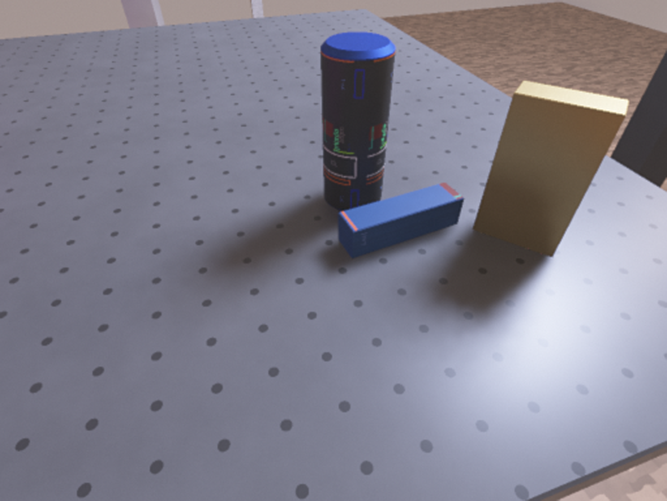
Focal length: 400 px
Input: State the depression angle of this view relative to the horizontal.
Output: 43 deg
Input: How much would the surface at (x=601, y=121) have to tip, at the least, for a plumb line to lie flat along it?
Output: 0 deg
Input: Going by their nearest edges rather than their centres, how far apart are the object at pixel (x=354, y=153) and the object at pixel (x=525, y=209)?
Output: 3 inches
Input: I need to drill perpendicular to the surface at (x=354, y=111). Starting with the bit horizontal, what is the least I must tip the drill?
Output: 0 deg
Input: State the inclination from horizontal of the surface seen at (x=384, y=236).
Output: 90 deg
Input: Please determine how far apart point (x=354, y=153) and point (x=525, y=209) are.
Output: 5 inches
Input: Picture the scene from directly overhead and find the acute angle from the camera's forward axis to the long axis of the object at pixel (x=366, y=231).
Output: 65 deg
